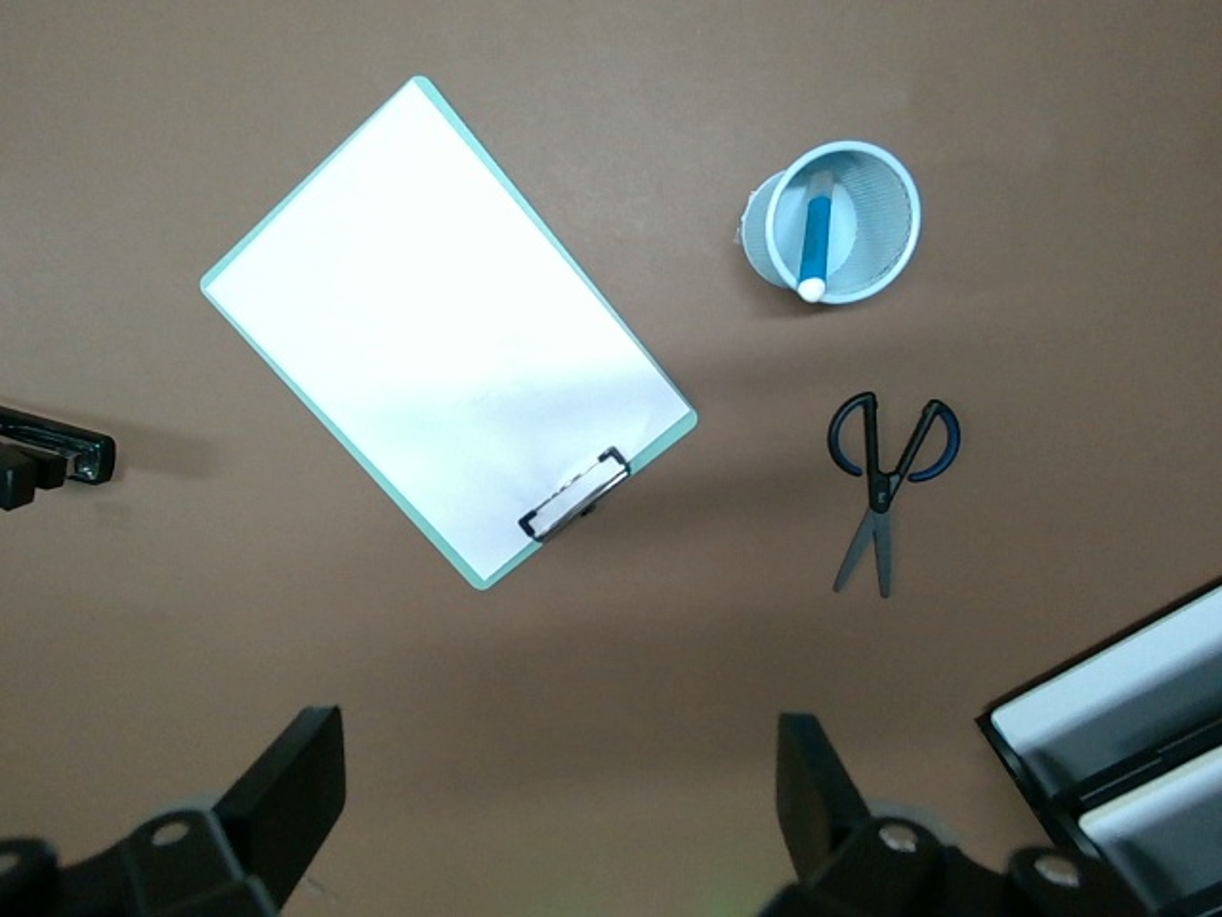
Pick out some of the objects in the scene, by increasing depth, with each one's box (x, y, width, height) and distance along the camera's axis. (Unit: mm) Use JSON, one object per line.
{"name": "blue marker", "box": [796, 170, 38, 134], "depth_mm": 426}
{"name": "light blue pen cup", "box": [739, 139, 181, 165], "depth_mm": 473}
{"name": "white clipboard", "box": [200, 76, 497, 512], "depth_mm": 529}
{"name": "black scissors", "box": [827, 392, 133, 206], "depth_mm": 557}

